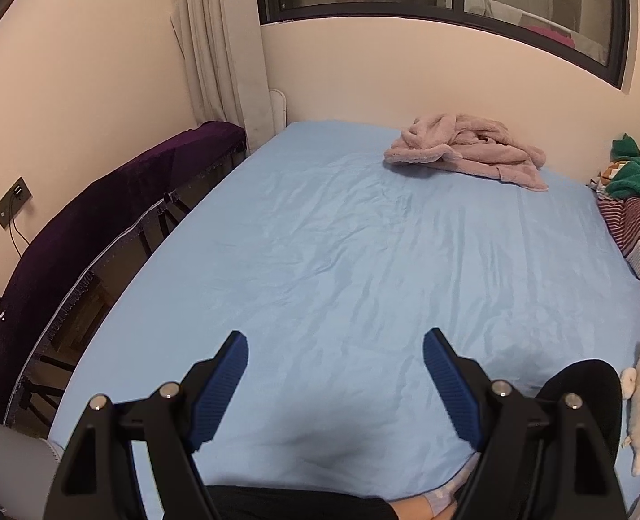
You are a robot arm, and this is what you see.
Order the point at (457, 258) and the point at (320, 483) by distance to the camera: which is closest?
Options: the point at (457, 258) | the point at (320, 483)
the point at (320, 483)
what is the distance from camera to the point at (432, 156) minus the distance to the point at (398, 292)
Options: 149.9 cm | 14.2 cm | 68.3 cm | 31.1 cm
14.2 cm
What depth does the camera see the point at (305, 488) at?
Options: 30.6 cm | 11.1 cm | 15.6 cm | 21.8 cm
30.6 cm
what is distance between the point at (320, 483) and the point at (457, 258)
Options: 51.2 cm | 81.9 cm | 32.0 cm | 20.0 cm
51.2 cm
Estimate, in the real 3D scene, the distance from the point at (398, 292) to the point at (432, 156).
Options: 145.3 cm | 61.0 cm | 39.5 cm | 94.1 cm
39.5 cm
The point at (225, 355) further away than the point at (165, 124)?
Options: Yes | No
No
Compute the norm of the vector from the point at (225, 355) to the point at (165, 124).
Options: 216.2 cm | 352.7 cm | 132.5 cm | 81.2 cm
132.5 cm
